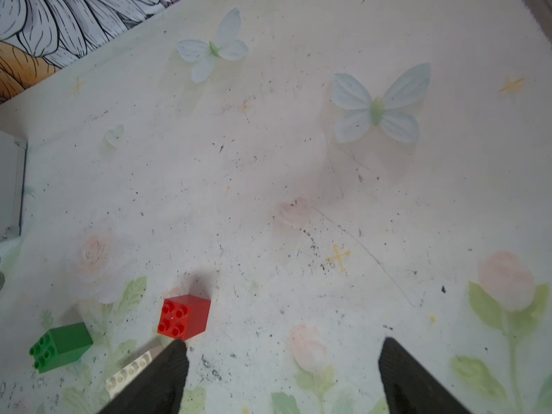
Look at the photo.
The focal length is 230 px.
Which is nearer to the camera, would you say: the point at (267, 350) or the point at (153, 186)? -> That's the point at (267, 350).
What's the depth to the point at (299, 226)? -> Somewhere near 10.0 inches.
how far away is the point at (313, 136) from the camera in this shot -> The point at (313, 136) sits about 10.7 inches away.
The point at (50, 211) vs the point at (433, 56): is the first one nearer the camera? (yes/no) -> no
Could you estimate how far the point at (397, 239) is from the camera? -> Estimated at 8.8 inches.
